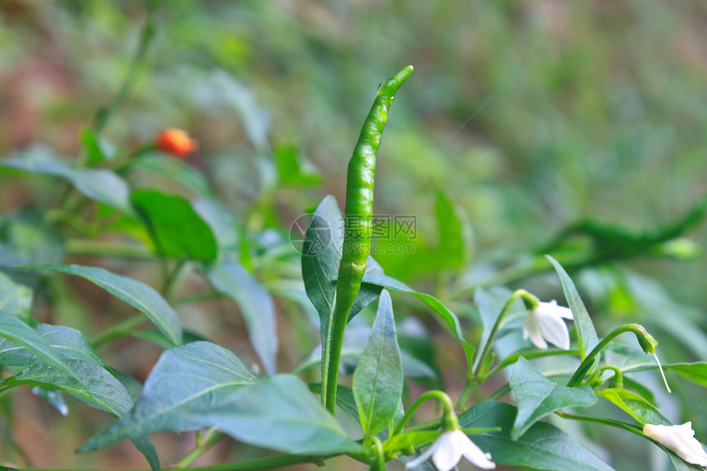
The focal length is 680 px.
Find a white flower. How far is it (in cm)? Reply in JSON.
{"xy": [453, 452], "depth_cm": 15.2}
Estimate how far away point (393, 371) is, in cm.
16.7
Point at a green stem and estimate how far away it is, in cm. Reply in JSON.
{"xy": [338, 329], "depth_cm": 16.9}
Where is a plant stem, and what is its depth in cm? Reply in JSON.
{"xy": [602, 347], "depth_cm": 17.0}
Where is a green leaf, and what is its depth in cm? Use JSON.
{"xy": [227, 406], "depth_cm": 13.0}
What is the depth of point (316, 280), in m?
0.183
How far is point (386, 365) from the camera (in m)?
0.167
